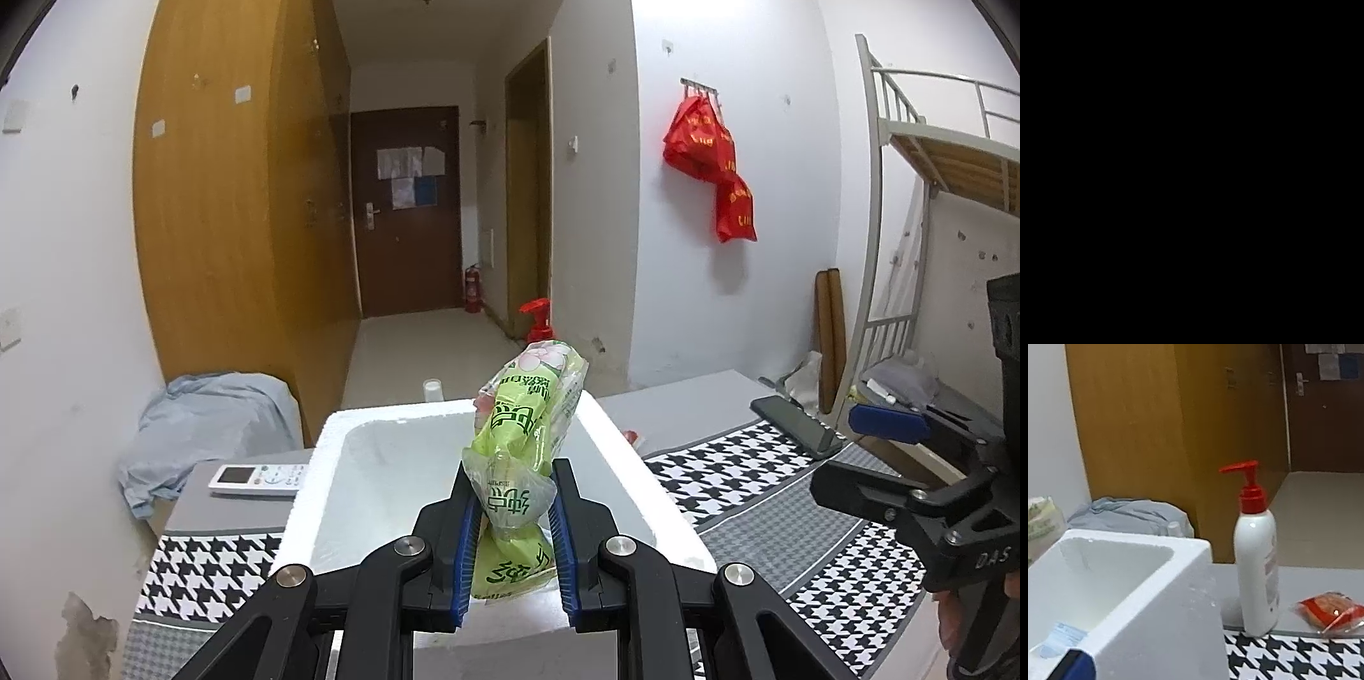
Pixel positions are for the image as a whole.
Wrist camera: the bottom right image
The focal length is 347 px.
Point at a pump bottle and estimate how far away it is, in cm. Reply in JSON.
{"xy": [1257, 576], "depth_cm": 36.6}
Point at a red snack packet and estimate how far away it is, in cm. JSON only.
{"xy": [1336, 610], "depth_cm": 39.4}
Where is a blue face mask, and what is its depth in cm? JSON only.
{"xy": [1062, 638], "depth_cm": 27.2}
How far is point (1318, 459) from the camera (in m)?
3.71
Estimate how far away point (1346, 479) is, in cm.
348.8
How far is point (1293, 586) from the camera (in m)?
0.49
